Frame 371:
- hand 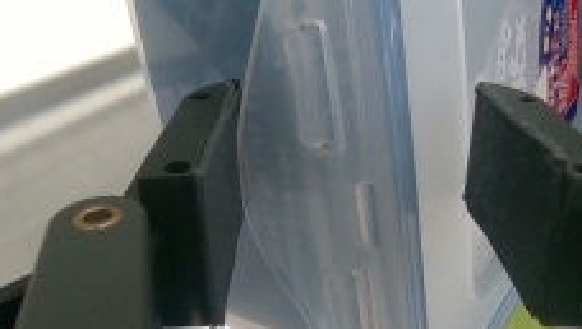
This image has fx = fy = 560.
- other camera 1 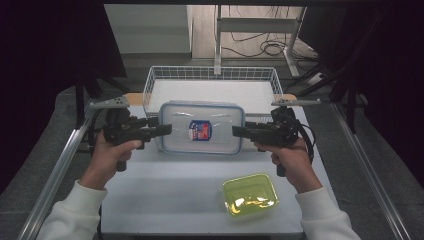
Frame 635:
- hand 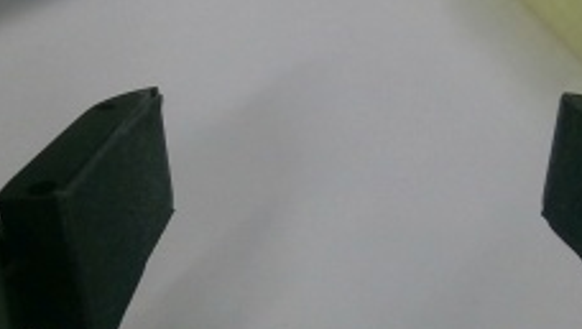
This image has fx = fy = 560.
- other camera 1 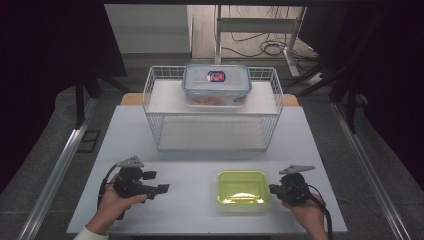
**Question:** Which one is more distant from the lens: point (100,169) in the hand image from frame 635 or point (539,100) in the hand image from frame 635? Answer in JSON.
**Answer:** {"answer": "point (539,100) in the hand image from frame 635"}

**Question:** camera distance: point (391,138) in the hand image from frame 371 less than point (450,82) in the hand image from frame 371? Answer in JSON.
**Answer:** {"answer": true}

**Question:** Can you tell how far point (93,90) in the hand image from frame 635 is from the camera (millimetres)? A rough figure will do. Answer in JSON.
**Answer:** {"answer_mm": 176}

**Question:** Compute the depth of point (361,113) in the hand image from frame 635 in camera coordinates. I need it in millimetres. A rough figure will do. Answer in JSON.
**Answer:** {"answer_mm": 202}

